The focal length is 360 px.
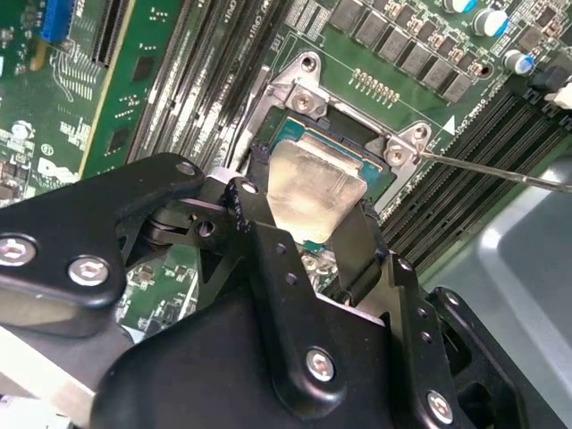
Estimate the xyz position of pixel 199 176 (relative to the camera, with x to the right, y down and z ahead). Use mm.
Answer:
(-25, -11, 106)

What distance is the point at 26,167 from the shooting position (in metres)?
0.161

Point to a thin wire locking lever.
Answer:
(501,173)

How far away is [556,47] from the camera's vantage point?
13.2 centimetres

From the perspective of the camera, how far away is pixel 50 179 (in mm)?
164

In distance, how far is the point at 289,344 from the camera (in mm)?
62

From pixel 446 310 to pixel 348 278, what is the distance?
3.7cm

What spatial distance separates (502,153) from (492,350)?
3.73 inches

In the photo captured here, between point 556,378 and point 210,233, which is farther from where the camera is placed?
point 556,378

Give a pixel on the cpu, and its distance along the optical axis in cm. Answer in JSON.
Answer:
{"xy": [312, 188], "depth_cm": 14.6}

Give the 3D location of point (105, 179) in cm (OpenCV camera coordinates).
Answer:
(-4.2, -0.8, 8.3)

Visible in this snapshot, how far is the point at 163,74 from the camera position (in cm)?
13.6

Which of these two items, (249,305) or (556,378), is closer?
(249,305)

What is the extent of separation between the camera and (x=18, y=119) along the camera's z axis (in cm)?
14.8

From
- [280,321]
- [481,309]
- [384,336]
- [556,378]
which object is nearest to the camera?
[280,321]

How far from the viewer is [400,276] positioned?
112 millimetres

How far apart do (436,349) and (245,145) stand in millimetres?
107

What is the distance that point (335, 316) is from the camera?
8.5 cm

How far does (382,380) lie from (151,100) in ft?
0.417
